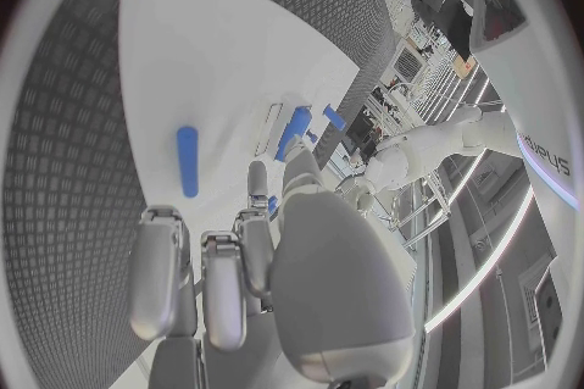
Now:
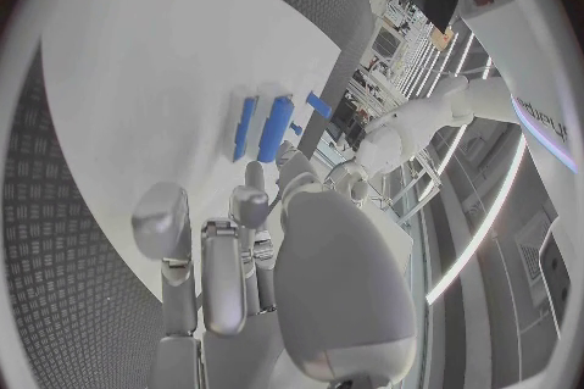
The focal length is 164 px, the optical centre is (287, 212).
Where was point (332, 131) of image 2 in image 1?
[347, 144]
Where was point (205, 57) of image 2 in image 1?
[243, 67]
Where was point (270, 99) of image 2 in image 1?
[291, 107]
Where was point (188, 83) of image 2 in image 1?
[227, 85]
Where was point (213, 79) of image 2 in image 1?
[247, 85]
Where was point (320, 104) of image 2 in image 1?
[335, 117]
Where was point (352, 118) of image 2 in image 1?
[368, 135]
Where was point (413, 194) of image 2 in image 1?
[423, 220]
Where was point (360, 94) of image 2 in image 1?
[378, 112]
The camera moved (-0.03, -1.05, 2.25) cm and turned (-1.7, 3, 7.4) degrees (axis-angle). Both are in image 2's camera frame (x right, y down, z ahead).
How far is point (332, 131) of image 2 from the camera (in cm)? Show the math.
Same point in image 1: (347, 144)
Lens distortion: too large to triangulate
Estimated depth ≈ 169.9 cm
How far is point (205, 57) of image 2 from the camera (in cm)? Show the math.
Same point in image 1: (243, 67)
Lens distortion: too large to triangulate
Estimated depth ≈ 7.2 cm
